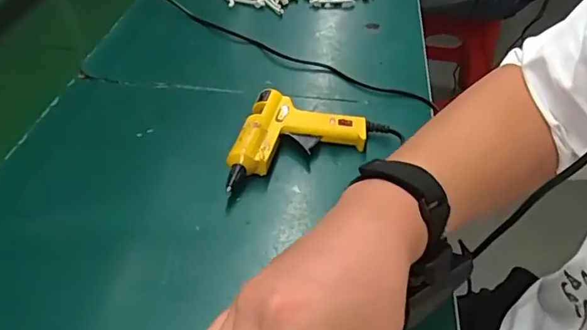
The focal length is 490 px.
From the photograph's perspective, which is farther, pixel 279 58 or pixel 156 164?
pixel 279 58

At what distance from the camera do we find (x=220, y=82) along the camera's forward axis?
1.984ft

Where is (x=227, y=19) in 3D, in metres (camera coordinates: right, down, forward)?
(-0.099, -0.218, 0.719)

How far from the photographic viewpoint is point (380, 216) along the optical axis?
0.291 meters

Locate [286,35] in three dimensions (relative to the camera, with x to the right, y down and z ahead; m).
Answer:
(-0.010, -0.184, 0.686)

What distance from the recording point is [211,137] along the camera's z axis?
0.530 metres

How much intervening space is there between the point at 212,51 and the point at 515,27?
1150mm

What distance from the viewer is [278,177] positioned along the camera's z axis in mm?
491

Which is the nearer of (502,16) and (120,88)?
(120,88)

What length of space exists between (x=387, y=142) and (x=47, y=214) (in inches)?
13.40

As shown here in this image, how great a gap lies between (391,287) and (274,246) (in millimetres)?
175

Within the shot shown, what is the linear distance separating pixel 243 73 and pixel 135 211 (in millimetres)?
244

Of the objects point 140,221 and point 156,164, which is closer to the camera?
point 140,221

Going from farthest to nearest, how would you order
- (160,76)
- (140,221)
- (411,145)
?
(160,76)
(140,221)
(411,145)

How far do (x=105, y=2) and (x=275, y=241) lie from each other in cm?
92.3

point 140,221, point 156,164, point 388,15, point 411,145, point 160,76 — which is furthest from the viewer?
point 388,15

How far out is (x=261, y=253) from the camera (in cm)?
42.6

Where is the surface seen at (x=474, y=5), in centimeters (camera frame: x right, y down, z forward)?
(45.2, -39.7, 120.5)

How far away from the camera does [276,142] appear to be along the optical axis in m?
0.495

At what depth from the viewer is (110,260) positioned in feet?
1.359

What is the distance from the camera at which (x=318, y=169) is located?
50.9 centimetres

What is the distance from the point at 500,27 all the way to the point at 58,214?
1.351 meters

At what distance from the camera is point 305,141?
0.510m
